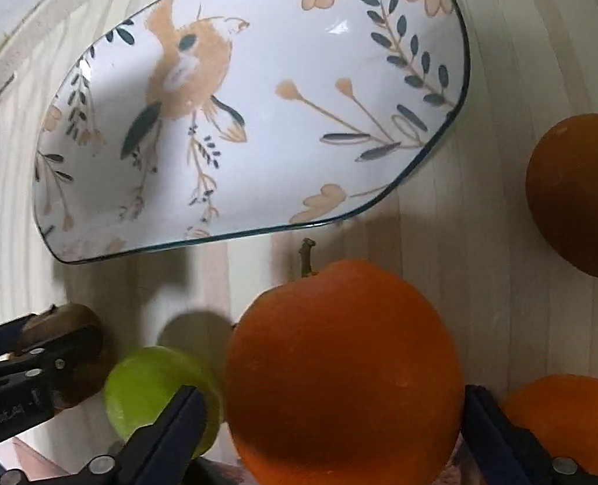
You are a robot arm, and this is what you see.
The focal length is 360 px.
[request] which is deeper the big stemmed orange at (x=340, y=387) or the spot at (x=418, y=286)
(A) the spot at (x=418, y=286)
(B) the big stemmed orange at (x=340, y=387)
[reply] (A)
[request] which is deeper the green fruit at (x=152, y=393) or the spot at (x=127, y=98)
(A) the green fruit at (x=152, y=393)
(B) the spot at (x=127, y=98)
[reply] (B)
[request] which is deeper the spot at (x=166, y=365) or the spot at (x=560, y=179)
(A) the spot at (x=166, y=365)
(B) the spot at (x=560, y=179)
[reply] (A)
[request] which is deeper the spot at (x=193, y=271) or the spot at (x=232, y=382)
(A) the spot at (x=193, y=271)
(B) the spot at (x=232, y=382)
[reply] (A)
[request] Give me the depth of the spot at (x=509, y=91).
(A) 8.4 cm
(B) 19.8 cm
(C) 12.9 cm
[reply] (C)
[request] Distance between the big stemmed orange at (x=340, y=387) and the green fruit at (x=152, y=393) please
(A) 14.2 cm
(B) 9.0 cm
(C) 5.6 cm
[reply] (B)
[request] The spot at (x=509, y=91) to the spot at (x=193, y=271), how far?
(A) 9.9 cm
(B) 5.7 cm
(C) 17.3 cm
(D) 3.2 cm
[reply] (C)
